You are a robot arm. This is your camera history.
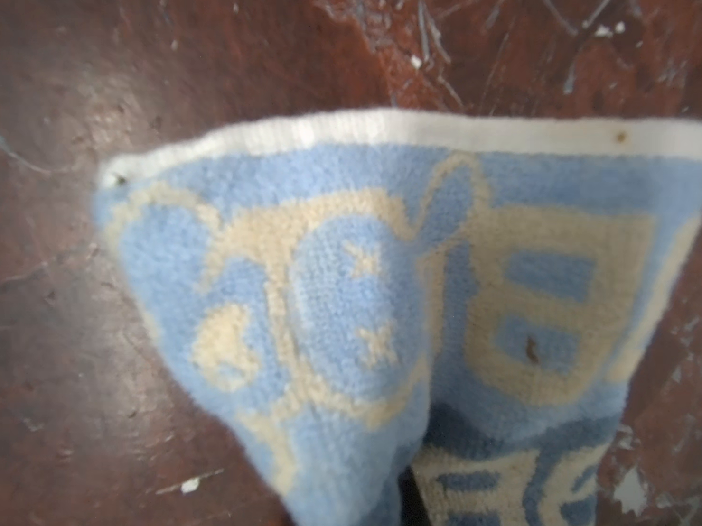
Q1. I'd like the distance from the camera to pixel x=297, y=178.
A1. about 6.1 cm

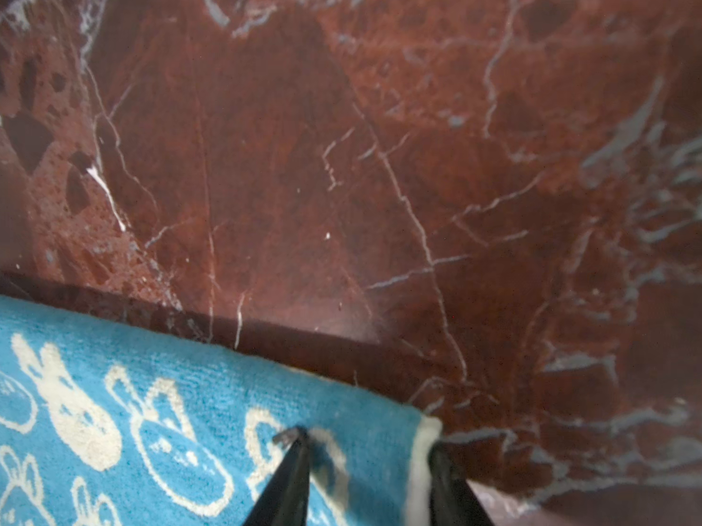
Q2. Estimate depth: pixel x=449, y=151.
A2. about 8.1 cm

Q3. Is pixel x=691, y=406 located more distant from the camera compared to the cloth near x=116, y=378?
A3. nope

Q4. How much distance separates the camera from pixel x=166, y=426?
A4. about 12.1 cm

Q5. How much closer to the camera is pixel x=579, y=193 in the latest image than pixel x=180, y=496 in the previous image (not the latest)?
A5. 2.0 cm

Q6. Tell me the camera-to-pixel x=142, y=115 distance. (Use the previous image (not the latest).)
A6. about 7.7 cm

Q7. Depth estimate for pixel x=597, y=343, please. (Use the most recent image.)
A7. about 7.5 cm

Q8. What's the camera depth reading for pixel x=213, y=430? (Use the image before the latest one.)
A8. about 9.0 cm

